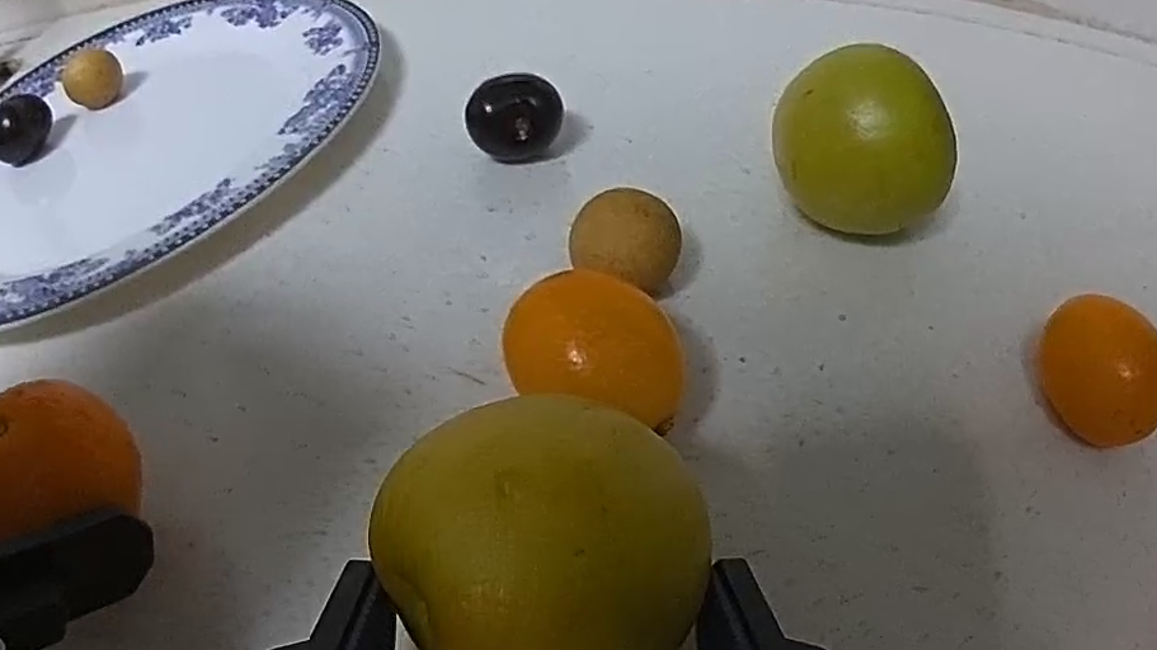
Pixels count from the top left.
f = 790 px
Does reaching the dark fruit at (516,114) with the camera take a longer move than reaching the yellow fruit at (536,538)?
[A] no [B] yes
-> [B] yes
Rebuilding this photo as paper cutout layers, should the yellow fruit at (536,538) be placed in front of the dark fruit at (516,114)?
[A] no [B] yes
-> [B] yes
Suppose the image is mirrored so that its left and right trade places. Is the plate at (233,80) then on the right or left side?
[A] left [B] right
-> [B] right
